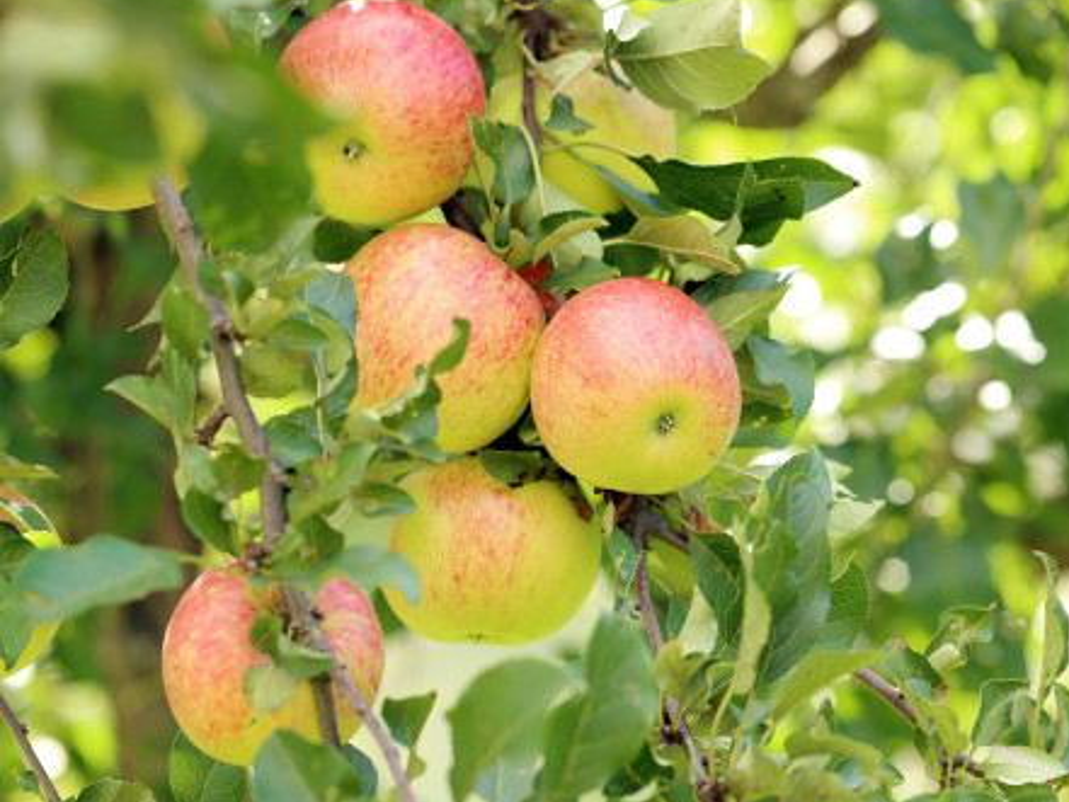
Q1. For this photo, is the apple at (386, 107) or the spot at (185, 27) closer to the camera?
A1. The spot at (185, 27).

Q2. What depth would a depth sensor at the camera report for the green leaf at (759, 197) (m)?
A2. 0.570 metres.

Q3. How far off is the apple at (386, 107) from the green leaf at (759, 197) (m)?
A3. 0.130 metres.

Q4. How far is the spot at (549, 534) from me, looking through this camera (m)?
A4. 0.576 metres.

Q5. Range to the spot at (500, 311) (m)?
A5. 0.548 metres.

